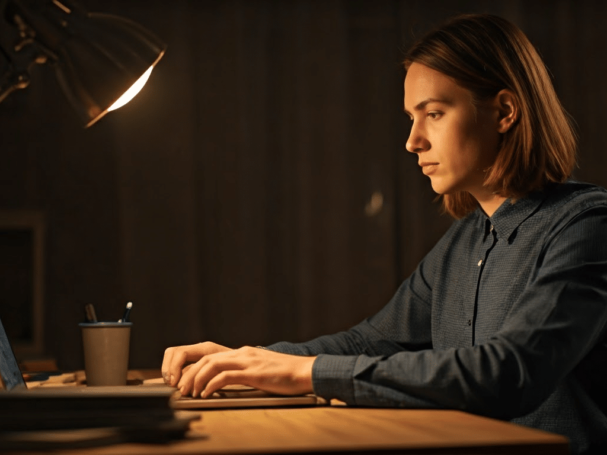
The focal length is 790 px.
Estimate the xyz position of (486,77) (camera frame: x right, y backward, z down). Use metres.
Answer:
(0.33, -1.40, -0.27)

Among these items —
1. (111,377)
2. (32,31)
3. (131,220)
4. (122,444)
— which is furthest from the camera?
(131,220)

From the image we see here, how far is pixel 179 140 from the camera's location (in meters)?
3.21

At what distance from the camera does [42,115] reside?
3209 mm

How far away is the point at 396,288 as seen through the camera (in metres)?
3.31

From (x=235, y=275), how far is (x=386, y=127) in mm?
886

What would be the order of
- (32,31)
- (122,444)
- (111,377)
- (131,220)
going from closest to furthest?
1. (122,444)
2. (32,31)
3. (111,377)
4. (131,220)

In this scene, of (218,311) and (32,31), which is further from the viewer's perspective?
(218,311)

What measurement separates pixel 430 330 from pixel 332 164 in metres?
1.69

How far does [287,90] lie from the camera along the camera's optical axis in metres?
3.28

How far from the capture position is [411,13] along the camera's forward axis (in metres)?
3.31

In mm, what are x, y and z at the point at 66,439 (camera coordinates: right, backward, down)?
(-219, -733, 196)

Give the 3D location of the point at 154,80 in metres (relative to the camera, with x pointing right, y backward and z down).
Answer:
(-0.60, -3.21, -0.60)

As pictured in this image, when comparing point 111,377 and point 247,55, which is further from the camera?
point 247,55

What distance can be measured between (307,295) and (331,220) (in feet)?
1.07

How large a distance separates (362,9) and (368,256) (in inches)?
41.5

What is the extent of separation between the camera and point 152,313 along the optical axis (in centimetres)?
321

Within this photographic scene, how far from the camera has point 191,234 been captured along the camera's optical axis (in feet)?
10.6

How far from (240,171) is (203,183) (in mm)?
161

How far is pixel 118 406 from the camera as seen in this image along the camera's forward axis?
817 millimetres

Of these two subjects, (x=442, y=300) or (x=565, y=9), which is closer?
(x=442, y=300)

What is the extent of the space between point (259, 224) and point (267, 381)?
2.21 m

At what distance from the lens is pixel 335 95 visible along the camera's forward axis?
10.8 ft
